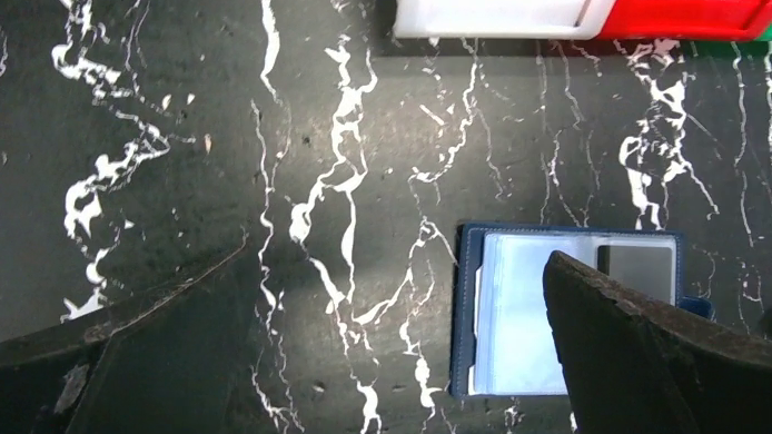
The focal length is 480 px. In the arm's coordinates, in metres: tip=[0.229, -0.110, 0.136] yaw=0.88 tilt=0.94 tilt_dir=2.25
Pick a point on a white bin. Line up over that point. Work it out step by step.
White bin: pixel (530, 3)
Where the gripper would land: (340, 235)
Offset right in the image ≈ 0.090 m
Offset up in the image ≈ 0.123 m
Image right, in the arm's axes = (cos(yaw), sin(yaw)) = (cos(0.88), sin(0.88)) = (0.637, 0.771)
Image up, in the arm's axes = (-sin(yaw), cos(yaw)) = (-0.771, 0.637)
Move = offset right × image right + offset up × image up = 0.090 × (0.637, 0.771) + 0.123 × (-0.771, 0.637) = (-0.038, 0.148) m
Target = tip + move = (0.229, -0.110) + (-0.038, 0.148) = (0.191, 0.038) m
Length of the move = √((-0.038)² + 0.148²) = 0.153 m
Already lined up (within 0.02 m)? 0.153 ≥ 0.02, so no
